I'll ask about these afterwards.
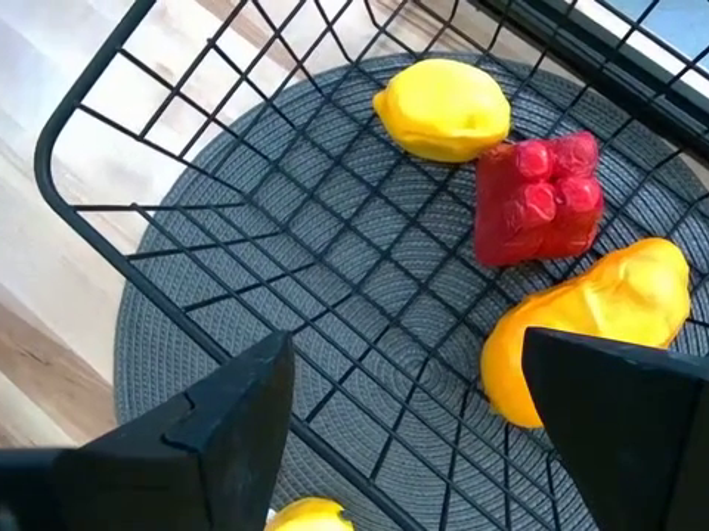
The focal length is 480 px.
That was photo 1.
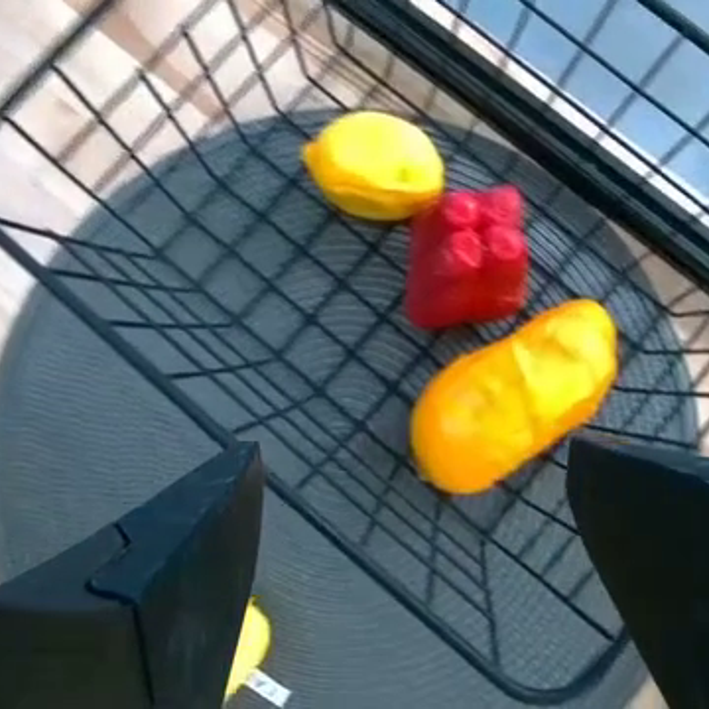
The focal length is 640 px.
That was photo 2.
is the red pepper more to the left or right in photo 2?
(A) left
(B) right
(B) right
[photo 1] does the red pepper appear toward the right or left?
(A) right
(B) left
(A) right
